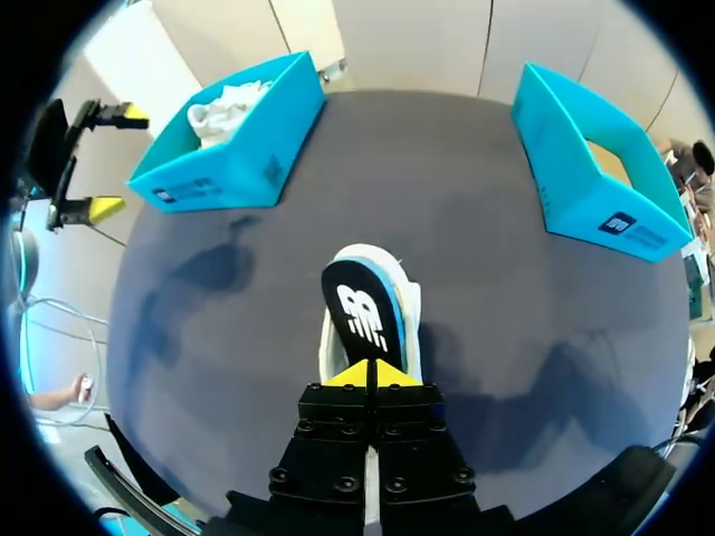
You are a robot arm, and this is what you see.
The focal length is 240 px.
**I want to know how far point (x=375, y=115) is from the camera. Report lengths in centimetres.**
About 37.2 centimetres.

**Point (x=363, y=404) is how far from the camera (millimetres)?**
Its depth is about 75 millimetres.

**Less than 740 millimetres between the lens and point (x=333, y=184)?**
yes

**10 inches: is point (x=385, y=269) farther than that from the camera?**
no

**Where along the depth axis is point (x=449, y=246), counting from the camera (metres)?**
Estimated at 0.281 metres.

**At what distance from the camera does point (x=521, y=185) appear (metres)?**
Close to 0.295 metres.

